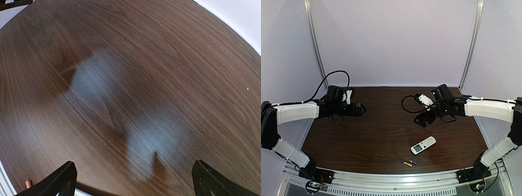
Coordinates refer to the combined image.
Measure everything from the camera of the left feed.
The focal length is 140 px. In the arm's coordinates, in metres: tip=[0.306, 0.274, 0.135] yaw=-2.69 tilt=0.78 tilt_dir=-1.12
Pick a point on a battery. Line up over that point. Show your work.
Battery: pixel (28, 184)
Going straight down, the gripper lands at: (134, 158)
Gap right in the picture ≈ -0.209 m
Gap up in the picture ≈ -0.074 m
Picture right, in the arm's axes = (cos(yaw), sin(yaw)) = (cos(-2.69), sin(-2.69)) = (-0.900, -0.436)
Picture up, in the arm's axes = (-sin(yaw), cos(yaw)) = (0.436, -0.900)
Move = gap right × picture right + gap up × picture up = -0.209 × (-0.900, -0.436) + (-0.074) × (0.436, -0.900) = (0.156, 0.158) m
Target = tip + move = (0.306, 0.274) + (0.156, 0.158) = (0.462, 0.432) m
Length of the move = √(0.156² + 0.158²) = 0.222 m
Lined up before the move (within 0.02 m)? 0.222 ≥ 0.02, so no
